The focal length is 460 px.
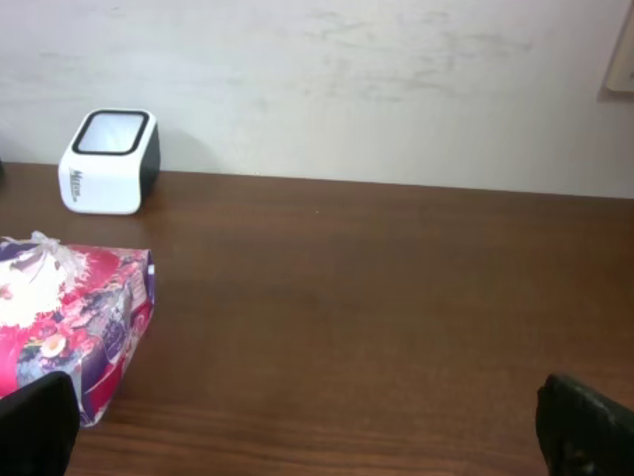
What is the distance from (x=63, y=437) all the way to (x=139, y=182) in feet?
1.458

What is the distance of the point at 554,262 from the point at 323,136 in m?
0.309

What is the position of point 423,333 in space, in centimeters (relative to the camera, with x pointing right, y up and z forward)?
(8.5, -7.7, 36.9)

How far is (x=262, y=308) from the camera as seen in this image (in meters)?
0.385

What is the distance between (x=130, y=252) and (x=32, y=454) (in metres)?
0.256

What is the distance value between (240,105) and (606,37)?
0.436 m

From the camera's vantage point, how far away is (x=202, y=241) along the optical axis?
0.473 m

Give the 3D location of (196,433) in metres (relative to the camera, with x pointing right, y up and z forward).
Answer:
(-0.074, -0.120, 0.277)

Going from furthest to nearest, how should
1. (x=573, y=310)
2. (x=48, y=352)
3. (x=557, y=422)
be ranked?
1. (x=573, y=310)
2. (x=48, y=352)
3. (x=557, y=422)

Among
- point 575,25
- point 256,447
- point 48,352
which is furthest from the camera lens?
point 575,25

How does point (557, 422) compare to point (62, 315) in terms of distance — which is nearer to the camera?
point (557, 422)

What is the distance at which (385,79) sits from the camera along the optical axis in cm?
55.6

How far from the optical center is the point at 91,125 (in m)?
0.528

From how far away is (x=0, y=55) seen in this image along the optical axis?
0.557 metres

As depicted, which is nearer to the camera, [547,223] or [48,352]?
[48,352]

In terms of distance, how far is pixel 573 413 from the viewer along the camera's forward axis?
84 millimetres

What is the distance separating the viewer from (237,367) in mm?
325

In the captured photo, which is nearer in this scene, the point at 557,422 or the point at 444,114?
the point at 557,422

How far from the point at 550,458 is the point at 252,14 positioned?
544 mm

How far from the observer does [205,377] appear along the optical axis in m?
0.315

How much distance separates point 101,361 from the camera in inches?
9.88

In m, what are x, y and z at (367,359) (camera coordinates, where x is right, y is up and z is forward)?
(0.037, -0.090, 0.340)
